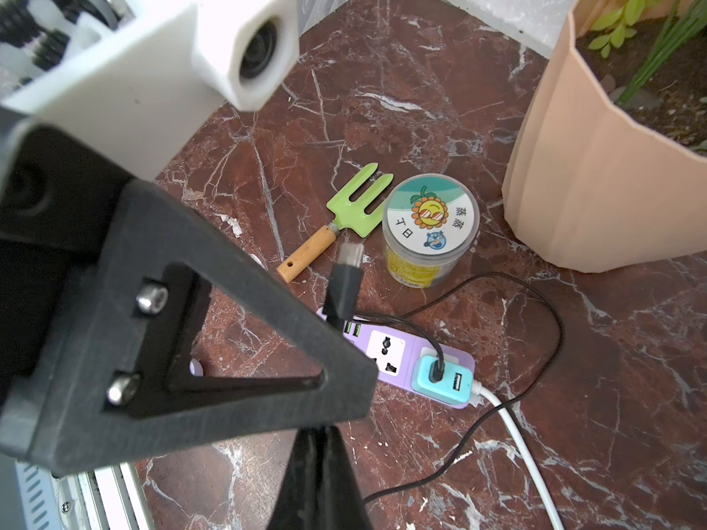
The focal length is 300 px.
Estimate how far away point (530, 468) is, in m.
0.266
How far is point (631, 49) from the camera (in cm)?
23.5
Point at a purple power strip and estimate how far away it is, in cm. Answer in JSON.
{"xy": [374, 338], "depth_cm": 30.2}
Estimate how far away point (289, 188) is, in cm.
41.6
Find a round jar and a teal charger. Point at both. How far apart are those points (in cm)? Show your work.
Round jar: at (430, 220), depth ≈ 27.1 cm
Teal charger: at (451, 390), depth ≈ 23.4 cm
Offset across the image ≈ 13.0 cm
Depth offset = 27.1 − 23.4 = 3.7 cm
Distance = √(offset across the image² + depth offset²) = √(13.0² + 3.7²) = 13.5 cm
